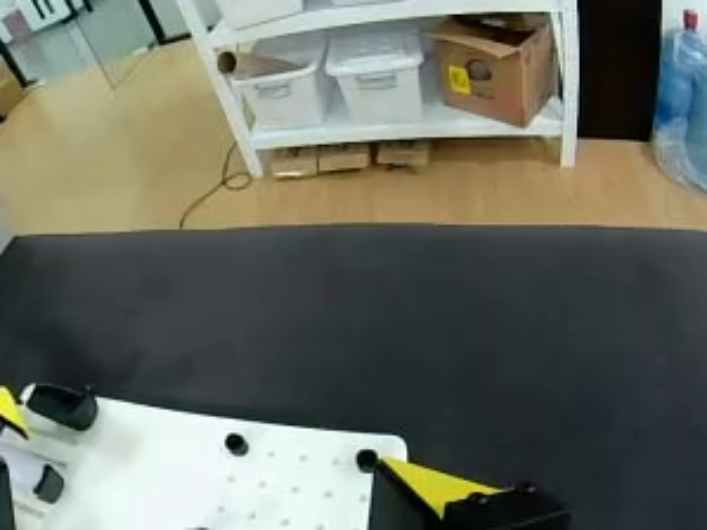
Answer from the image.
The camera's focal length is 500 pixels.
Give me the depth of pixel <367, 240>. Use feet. The depth of pixel <367, 240> is 1.3 ft.
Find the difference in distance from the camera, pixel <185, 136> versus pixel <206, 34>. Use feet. In this image, pixel <185, 136> is behind pixel <206, 34> by roughly 2.5 ft.
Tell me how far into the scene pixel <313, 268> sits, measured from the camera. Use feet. The camera sees pixel <313, 268> at a depth of 1.3 ft.
